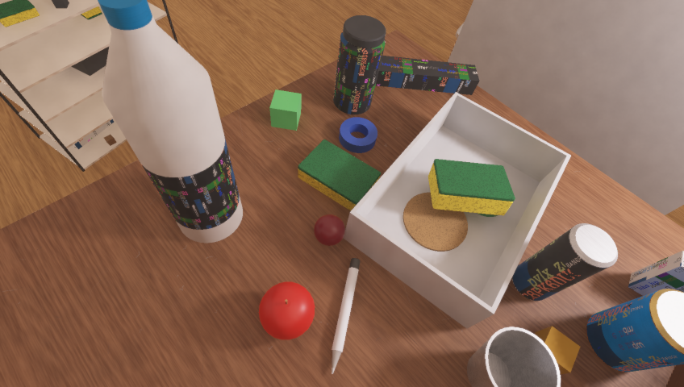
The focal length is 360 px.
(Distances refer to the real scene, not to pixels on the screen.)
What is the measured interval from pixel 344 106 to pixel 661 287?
1.734ft

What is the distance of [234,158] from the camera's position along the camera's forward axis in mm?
564

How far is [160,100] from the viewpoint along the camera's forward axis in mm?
284

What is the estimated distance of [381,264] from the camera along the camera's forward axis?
1.607 ft

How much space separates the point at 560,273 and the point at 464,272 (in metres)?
0.118

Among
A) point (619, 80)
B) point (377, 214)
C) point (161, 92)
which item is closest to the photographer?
point (161, 92)

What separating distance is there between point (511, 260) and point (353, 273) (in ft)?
0.658

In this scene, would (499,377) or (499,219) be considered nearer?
(499,377)

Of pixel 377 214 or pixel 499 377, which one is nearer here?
pixel 499 377

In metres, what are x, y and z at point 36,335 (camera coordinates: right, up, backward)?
(-0.345, -0.161, -0.404)

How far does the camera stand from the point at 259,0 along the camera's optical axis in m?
2.232

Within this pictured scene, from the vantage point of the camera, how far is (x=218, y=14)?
2.107 meters

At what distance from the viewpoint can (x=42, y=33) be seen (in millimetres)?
1260

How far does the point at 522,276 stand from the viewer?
18.79 inches

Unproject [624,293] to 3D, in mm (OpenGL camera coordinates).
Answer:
(404, -143, -511)

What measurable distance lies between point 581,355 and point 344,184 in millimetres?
381

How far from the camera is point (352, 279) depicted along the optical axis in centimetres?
46.5

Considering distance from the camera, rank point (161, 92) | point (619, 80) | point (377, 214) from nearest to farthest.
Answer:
point (161, 92)
point (377, 214)
point (619, 80)

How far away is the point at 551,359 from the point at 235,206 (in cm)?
40.3

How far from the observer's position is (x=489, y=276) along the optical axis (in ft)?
1.637

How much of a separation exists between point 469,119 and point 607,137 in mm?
576

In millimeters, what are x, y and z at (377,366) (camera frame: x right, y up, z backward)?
(42, -206, -425)

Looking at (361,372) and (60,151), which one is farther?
(60,151)
